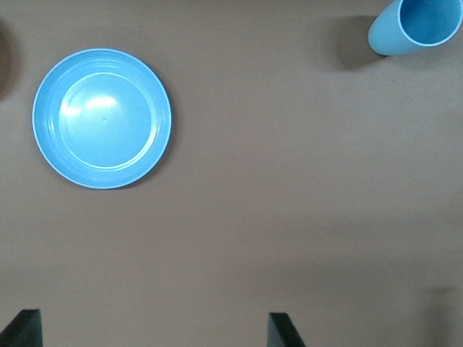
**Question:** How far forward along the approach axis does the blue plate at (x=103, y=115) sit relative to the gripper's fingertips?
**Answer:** 41.6 cm

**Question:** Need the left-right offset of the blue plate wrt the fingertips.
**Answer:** left: 10.3 cm

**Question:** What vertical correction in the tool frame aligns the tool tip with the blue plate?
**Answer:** up: 10.9 cm

